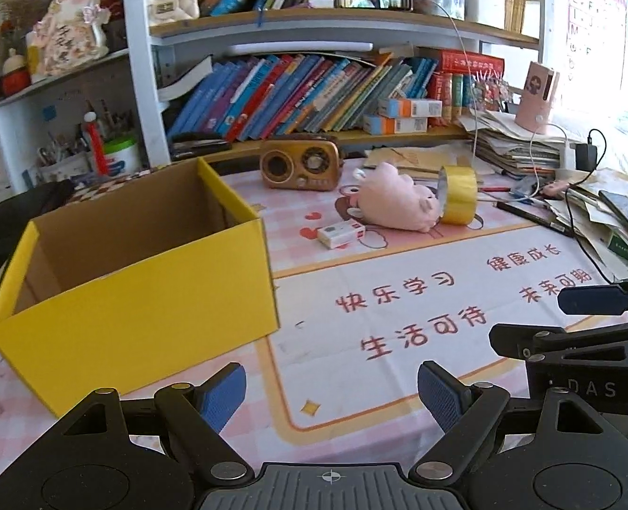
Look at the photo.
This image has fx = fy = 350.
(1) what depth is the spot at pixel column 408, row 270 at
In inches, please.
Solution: 15.5 in
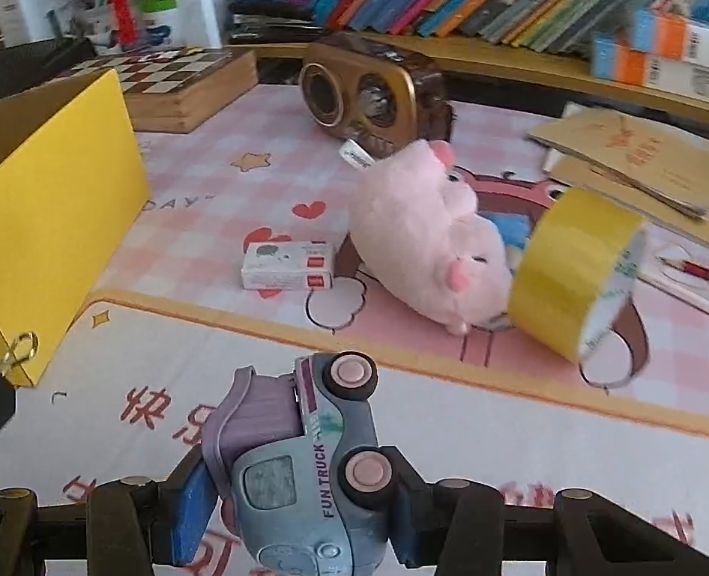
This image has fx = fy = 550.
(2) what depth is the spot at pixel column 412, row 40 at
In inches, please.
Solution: 24.2 in
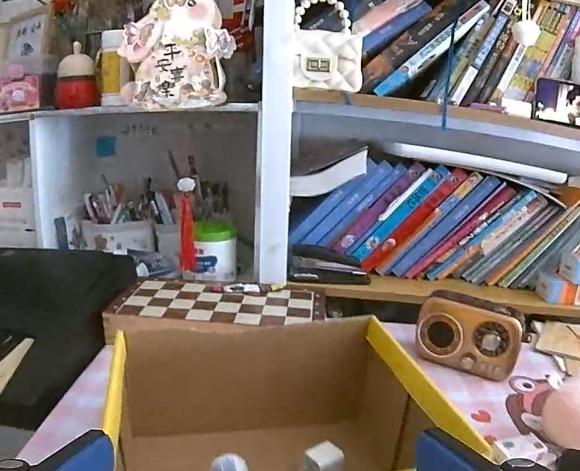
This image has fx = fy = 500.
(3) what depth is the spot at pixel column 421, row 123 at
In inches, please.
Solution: 32.0 in
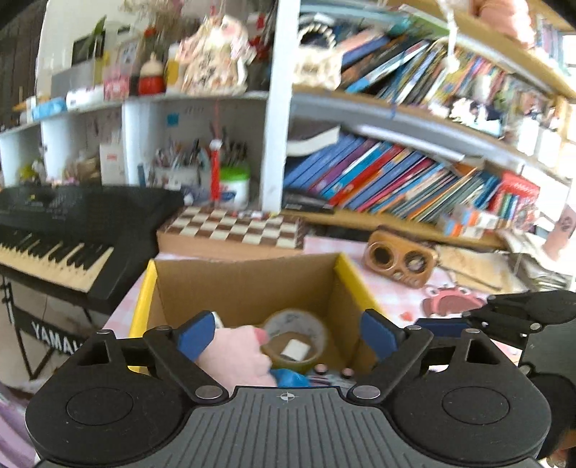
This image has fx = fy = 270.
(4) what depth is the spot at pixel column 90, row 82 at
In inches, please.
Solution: 24.5 in
